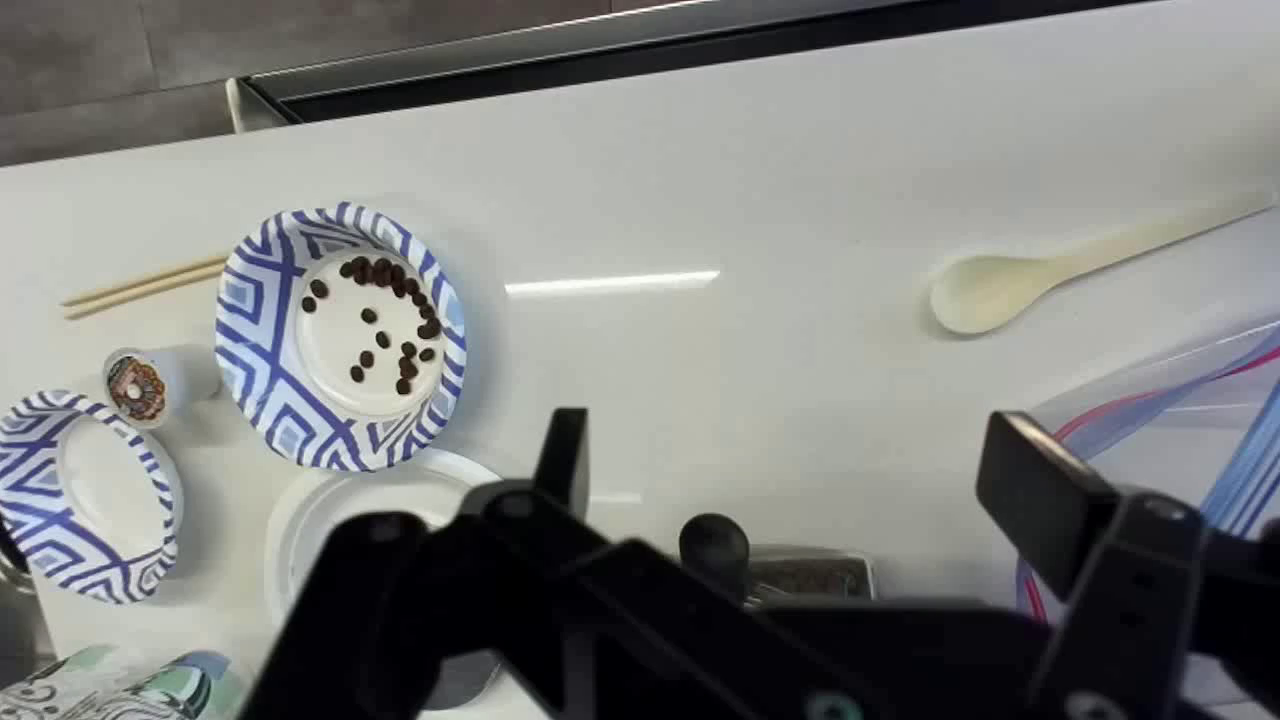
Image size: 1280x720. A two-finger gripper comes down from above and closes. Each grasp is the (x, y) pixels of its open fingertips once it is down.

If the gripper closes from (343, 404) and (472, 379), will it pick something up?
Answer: No

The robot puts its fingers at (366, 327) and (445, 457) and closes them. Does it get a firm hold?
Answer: Yes

